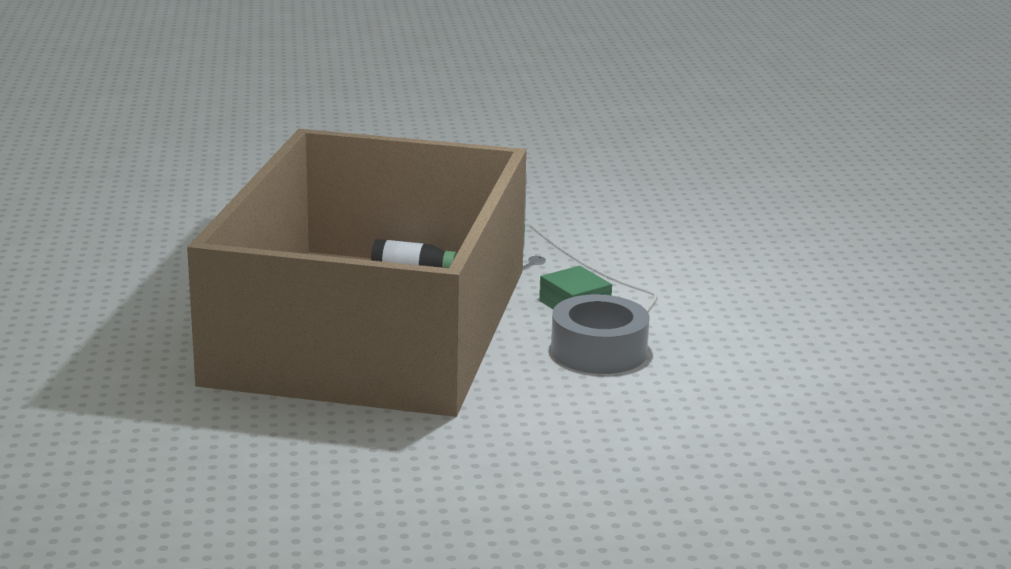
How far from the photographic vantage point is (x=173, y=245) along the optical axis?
221.4 centimetres

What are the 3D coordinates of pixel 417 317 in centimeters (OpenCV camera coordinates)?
(-9.4, 3.5, 176.6)

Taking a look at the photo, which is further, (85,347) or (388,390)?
(85,347)

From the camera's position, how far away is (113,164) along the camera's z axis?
2484 mm

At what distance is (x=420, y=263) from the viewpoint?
2.11 m

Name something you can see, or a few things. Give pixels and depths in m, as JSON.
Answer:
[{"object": "bottle", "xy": [411, 254], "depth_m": 2.111}]

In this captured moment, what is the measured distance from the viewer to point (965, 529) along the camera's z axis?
1627mm

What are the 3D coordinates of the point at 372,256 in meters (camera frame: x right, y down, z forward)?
(-0.170, -0.036, 2.118)

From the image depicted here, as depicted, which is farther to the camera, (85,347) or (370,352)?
(85,347)

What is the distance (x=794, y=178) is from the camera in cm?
250.3

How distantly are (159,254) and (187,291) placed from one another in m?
0.13

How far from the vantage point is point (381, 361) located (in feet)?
5.89

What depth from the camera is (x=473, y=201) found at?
2.12 m

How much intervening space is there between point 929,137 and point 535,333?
39.23 inches

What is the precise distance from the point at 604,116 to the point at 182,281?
90.2 centimetres

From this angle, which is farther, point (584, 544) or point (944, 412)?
point (944, 412)

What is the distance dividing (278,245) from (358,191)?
5.70 inches

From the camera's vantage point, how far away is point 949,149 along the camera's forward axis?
264.1 cm
